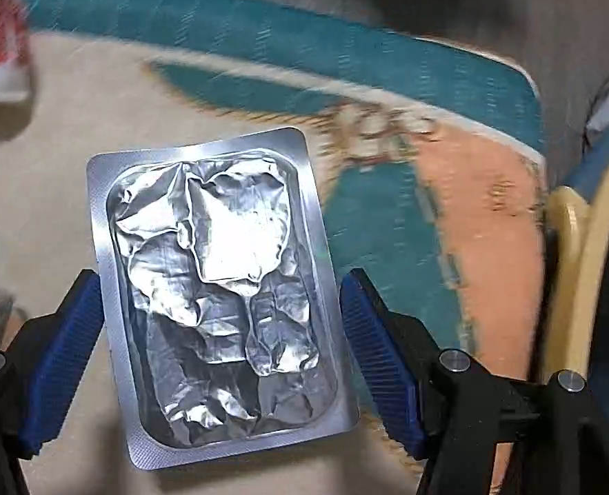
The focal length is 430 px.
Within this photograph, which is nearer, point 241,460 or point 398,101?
point 241,460

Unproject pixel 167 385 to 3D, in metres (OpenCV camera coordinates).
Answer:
(-0.034, 0.037, 0.104)

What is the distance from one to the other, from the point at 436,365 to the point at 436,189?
87mm

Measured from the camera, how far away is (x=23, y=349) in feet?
0.236

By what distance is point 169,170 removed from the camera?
0.114 m

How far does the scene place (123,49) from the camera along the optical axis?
0.501 feet

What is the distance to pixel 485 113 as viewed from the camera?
0.525 ft

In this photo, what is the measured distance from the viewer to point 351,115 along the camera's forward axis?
15.5 cm

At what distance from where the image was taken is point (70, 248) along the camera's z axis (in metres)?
0.138

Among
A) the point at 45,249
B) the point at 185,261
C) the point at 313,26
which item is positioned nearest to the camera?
the point at 185,261

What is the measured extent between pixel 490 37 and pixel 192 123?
1.678ft

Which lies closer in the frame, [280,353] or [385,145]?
[280,353]

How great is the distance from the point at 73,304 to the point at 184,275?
0.101ft

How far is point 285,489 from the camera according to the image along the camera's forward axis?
0.125 m

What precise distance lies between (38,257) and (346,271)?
112 millimetres

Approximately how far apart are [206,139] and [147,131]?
0.079 ft

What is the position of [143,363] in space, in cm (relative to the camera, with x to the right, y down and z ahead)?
(-4.0, 3.2, 10.3)

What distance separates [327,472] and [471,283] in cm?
8.1

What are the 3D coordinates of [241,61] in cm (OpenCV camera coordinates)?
(-2.4, -7.3, 15.5)

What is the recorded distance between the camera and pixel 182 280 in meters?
0.109

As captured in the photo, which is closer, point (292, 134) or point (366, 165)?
point (292, 134)

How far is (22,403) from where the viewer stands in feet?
0.202

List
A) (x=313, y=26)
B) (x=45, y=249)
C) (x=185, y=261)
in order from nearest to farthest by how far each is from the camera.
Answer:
(x=185, y=261), (x=45, y=249), (x=313, y=26)
